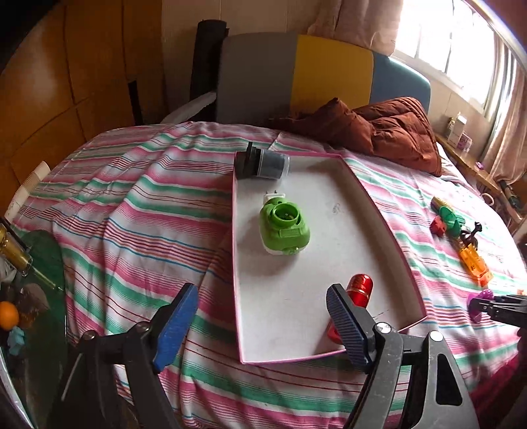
Q: Were both items moved onto the same ray from the camera without changing their distances, which would be the occluded one, the red capsule at (359,287) or the dark jar?
A: the dark jar
Q: Which edge of the image, right or left, should be trimmed inward to remove the dark jar while keeping the red capsule at (359,287)?
A: left
Q: To touch the red capsule at (359,287) and then the dark jar, should the gripper travel to the left or right?
A: left
Q: If a scanner read this picture from top to bottom, which of the dark jar or the red capsule at (359,287) would get scanned last?
A: the red capsule
Q: Should the operator aim the camera further right or left to frame the pink-edged tray at (389,231) in the middle?
A: right
Q: To make 'the dark jar is ___ the camera than the red capsule at (359,287)' true, which would you put in the blank, farther from or closer to?
A: farther from
